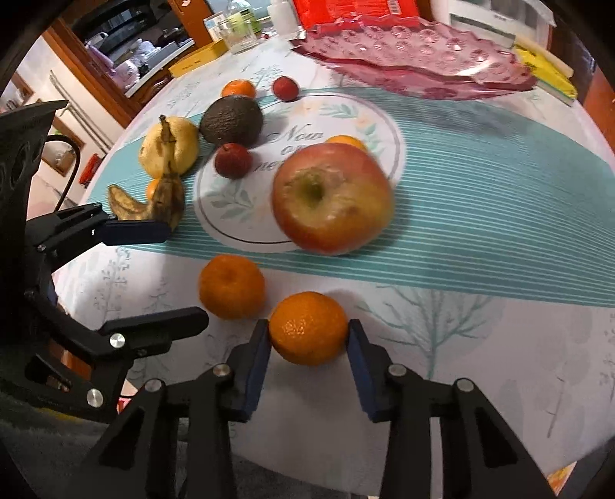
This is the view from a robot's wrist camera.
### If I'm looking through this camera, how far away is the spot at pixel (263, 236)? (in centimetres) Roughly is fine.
17

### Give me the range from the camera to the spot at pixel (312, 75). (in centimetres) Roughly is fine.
24

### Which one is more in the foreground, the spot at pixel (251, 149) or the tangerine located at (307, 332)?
tangerine located at (307, 332)

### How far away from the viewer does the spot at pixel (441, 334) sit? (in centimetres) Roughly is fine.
12

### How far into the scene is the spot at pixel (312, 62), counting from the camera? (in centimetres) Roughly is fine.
27

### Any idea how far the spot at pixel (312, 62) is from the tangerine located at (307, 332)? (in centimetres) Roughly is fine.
38

